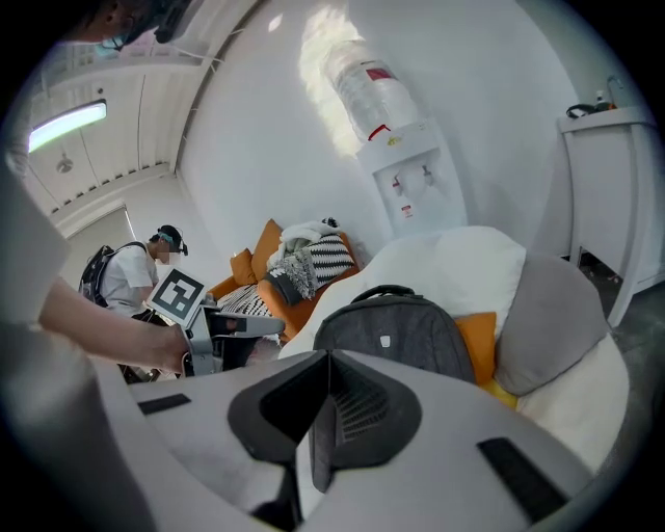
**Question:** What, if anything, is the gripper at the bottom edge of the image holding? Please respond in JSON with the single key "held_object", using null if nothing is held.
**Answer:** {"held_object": null}

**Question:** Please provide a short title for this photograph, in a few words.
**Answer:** Fisheye view of a lounge area

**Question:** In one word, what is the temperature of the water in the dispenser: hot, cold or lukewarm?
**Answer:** Indeterminable

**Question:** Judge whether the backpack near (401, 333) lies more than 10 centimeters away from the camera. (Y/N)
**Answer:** Y

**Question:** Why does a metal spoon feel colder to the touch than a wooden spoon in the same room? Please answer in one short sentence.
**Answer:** Metal conducts heat away from the skin faster than wood does.

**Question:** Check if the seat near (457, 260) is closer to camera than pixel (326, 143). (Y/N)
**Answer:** Y

